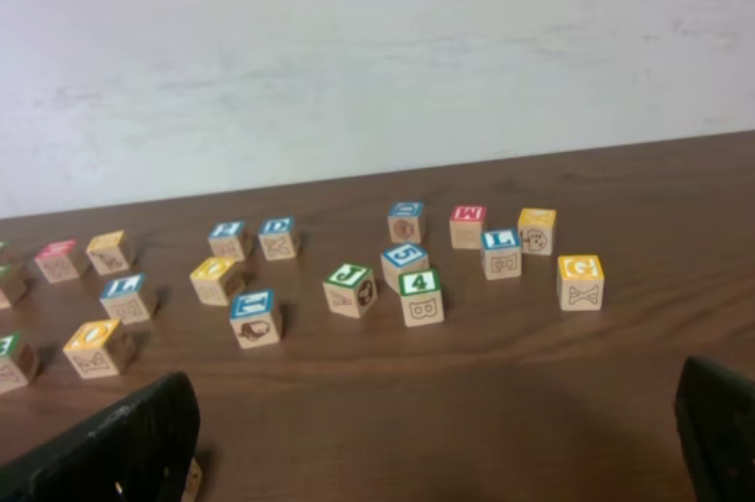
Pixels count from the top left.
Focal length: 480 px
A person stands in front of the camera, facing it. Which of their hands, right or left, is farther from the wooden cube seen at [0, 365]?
left

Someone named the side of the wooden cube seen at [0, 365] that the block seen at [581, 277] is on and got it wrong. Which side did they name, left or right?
left

